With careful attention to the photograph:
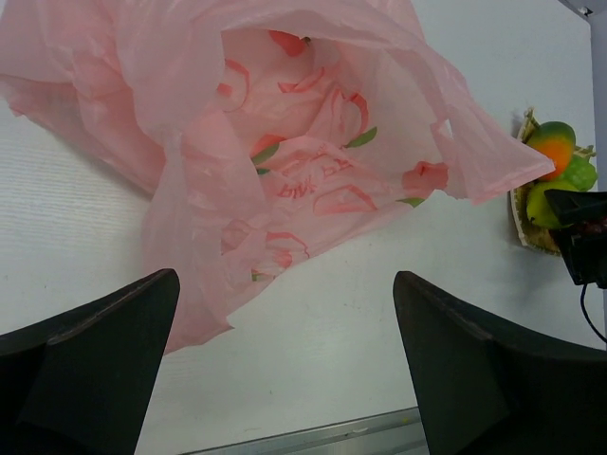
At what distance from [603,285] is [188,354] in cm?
50.7

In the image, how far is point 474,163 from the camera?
27.0 centimetres

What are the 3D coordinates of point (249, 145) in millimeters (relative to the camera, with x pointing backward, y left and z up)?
(-345, 46, 82)

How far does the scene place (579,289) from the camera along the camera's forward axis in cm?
65.8

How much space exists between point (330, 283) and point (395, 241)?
0.107m

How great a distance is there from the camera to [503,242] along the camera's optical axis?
557 millimetres

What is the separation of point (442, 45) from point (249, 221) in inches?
16.77

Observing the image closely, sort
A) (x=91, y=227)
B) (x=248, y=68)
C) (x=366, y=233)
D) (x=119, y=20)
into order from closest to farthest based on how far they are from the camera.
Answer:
1. (x=119, y=20)
2. (x=91, y=227)
3. (x=248, y=68)
4. (x=366, y=233)

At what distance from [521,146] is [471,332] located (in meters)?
0.237

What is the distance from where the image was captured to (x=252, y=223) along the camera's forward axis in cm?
29.5

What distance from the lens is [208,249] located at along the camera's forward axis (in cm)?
23.5

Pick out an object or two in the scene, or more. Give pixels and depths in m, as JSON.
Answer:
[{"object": "bag", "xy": [284, 162], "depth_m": 0.347}]

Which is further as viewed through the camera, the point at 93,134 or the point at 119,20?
the point at 93,134

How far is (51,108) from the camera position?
0.266m

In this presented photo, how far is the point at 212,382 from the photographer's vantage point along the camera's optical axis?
33.3 cm

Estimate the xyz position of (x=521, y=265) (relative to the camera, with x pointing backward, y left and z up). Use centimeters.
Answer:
(-57.4, -34.7, -5.1)

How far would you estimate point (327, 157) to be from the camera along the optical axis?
1.215 feet

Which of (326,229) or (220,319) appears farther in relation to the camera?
(326,229)
